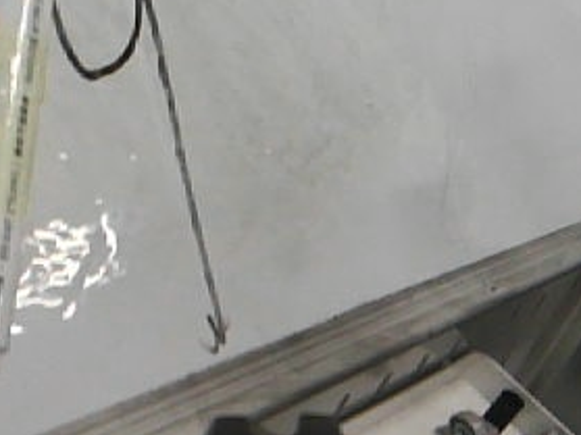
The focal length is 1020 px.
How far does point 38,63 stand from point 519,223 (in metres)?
0.277

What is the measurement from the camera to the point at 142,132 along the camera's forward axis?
0.286 metres

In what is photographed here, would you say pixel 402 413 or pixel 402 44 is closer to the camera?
pixel 402 44

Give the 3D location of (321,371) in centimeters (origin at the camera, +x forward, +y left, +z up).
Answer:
(32.9, -1.0, -4.9)

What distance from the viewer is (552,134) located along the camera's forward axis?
491 mm

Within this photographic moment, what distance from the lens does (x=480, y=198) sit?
0.430m

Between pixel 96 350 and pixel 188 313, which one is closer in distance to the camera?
pixel 96 350

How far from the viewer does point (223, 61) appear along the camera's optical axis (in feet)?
1.033

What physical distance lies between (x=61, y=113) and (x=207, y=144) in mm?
53

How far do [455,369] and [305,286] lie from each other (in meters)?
0.345

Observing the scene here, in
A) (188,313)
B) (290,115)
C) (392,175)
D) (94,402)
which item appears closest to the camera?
(94,402)

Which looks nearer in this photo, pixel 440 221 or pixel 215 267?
pixel 215 267

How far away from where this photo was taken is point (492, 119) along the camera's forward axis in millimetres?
447

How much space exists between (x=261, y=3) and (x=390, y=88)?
7.5 cm

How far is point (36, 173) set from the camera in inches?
10.14

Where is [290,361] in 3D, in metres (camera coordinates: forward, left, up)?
(0.321, 0.000, -0.045)

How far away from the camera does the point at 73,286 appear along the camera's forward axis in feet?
0.863

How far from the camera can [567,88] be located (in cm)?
50.8

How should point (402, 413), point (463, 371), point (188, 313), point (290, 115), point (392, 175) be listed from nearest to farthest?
1. point (188, 313)
2. point (290, 115)
3. point (392, 175)
4. point (402, 413)
5. point (463, 371)

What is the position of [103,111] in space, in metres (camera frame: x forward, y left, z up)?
(0.275, 0.051, 0.029)

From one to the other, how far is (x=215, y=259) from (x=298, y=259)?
39 millimetres

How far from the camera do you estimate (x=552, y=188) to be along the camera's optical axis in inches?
19.11

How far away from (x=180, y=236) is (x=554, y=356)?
0.567 metres
